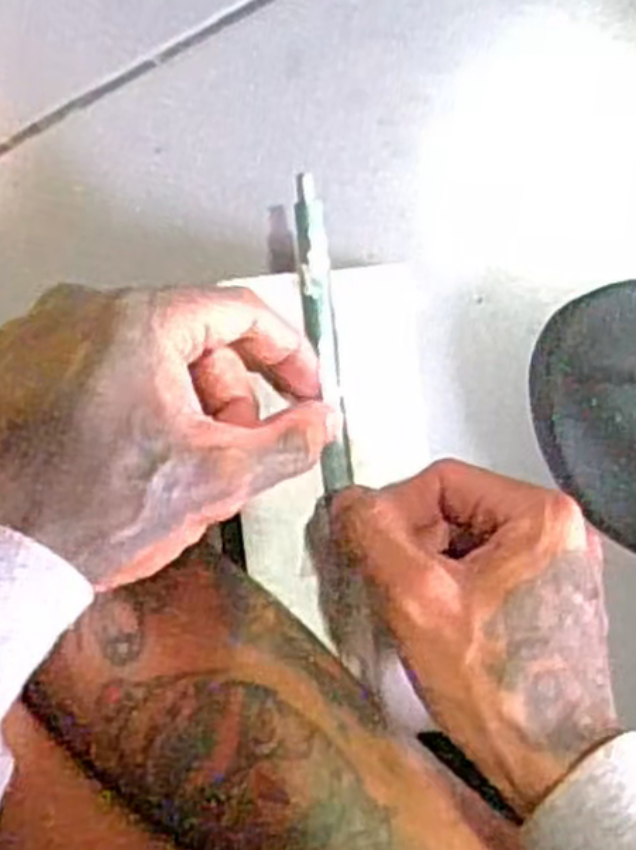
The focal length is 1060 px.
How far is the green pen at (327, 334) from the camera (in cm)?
39.5
